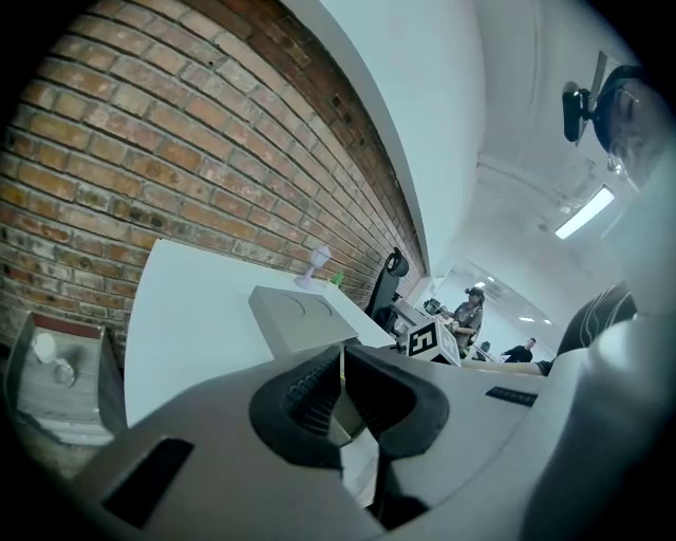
Let me know whether pixel x=480, y=242 is farther from the camera than 600 centimetres. True or false?

False

Report the point-to-point distance between pixel x=369, y=319 and pixel x=465, y=174. No need to be exact. Say it as you would aloud.

One hundred seventy-two centimetres

Quick one: depth of pixel x=369, y=319? No need to be exact. Say it as you would aloud.

Seventy-one centimetres

